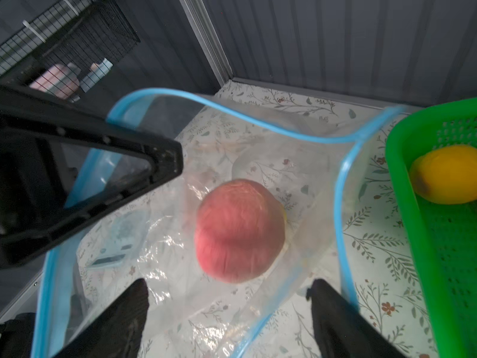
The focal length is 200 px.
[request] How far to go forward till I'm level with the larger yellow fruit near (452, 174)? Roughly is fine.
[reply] Around 15 centimetres
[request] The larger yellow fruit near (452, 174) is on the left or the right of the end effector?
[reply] Right
